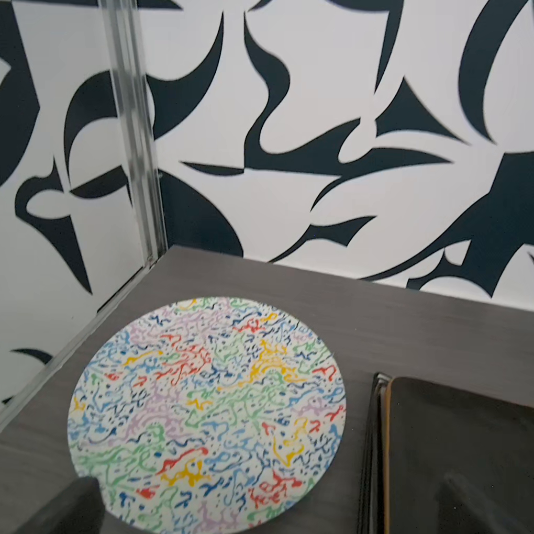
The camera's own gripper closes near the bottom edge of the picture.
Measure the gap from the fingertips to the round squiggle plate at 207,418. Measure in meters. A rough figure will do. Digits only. 0.23
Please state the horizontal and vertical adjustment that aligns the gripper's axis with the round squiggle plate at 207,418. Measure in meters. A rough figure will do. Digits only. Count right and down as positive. (-0.05, 0.14)
